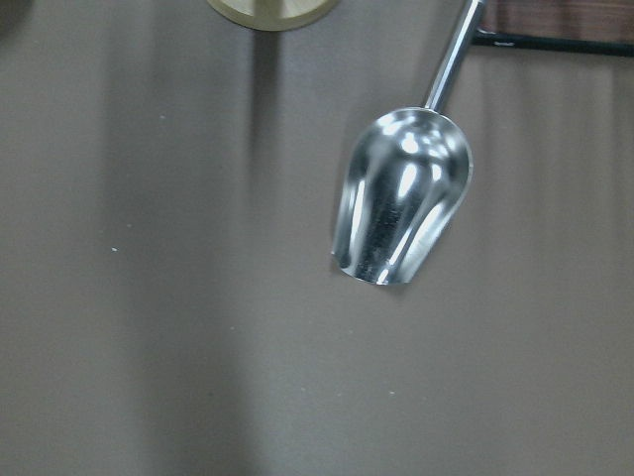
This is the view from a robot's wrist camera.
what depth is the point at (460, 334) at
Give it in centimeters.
39.9 cm from the camera.
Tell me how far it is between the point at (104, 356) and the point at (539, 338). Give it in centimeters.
Around 37.3 cm, point to point.
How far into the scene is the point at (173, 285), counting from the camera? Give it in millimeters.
Its depth is about 384 mm.
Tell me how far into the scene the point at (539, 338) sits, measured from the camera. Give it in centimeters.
The camera is 40.3 cm from the point at (539, 338).
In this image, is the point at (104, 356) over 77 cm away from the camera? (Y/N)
N.
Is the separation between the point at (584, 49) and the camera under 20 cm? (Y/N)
N.
